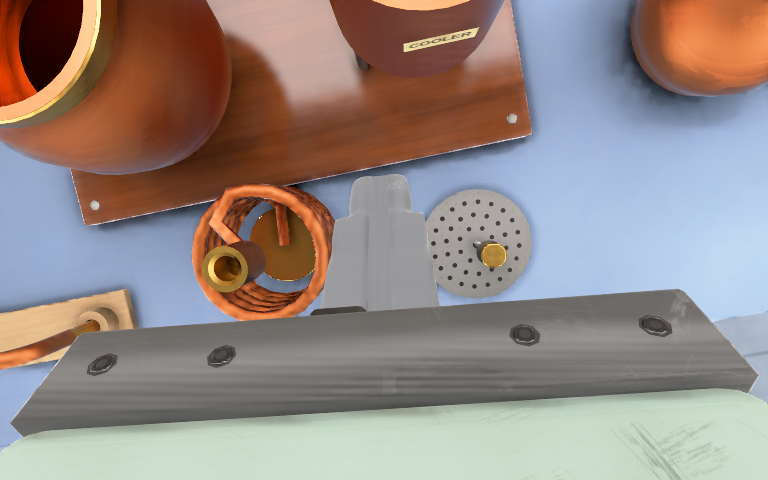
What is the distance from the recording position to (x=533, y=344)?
6.9 cm

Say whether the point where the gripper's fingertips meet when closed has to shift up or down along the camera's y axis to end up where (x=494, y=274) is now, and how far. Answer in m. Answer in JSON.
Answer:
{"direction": "down", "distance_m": 0.045}

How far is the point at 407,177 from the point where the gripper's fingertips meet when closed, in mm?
207

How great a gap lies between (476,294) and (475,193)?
0.282 ft

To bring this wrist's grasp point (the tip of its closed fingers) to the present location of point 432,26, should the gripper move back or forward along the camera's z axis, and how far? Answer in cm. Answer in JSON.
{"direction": "forward", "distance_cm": 3.0}

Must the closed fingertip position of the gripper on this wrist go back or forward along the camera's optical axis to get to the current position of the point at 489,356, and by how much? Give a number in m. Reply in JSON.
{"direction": "back", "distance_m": 0.096}

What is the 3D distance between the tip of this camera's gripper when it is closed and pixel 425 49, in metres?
0.105

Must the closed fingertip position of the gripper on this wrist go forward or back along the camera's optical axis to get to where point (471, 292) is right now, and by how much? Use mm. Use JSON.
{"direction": "forward", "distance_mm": 207}

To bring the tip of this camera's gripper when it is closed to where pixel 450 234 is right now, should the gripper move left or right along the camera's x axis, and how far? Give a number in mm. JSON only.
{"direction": "right", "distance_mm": 57}

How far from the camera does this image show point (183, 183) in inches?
14.10

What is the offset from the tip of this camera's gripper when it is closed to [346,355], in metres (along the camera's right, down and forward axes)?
(-0.005, 0.034, -0.093)

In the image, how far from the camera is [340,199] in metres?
0.370

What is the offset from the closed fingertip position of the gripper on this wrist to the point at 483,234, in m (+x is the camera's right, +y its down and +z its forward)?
(0.085, 0.011, 0.202)

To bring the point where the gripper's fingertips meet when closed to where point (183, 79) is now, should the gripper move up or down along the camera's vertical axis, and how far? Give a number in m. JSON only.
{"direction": "up", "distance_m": 0.074}

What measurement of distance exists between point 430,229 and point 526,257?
8.4 centimetres

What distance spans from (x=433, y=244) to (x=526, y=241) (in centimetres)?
7.8

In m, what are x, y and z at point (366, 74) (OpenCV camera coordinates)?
(-0.014, -0.132, 0.344)

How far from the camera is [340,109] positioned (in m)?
0.348

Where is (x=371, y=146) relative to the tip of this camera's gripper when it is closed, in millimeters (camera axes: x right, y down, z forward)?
(-9, -60, 186)

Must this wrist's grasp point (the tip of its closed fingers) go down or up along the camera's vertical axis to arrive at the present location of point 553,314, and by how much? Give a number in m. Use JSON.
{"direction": "down", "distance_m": 0.028}
